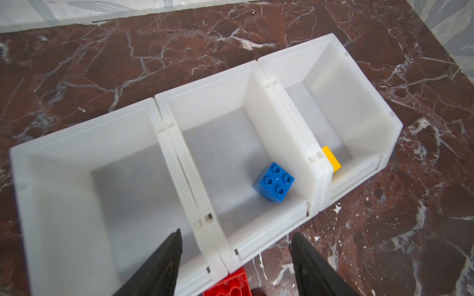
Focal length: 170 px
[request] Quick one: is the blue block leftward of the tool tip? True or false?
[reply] False
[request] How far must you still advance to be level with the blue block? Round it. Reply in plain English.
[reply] For the fingertips to be even with the blue block, the arm must advance 0.09 metres.
